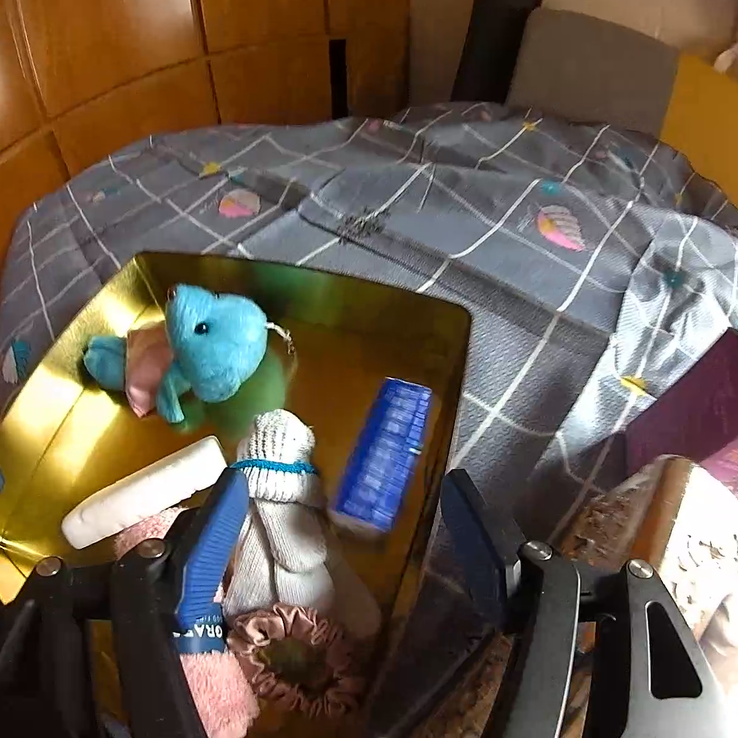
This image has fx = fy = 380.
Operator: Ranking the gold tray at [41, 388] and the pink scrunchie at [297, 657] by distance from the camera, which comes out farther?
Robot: The gold tray
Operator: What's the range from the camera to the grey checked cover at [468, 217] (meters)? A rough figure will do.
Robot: About 0.36 m
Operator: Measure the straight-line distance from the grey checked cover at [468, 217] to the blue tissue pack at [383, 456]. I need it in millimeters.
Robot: About 302 mm
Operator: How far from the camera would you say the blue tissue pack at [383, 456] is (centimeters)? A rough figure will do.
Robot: About 17 cm
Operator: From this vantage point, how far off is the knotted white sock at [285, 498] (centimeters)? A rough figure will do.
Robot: About 17 cm
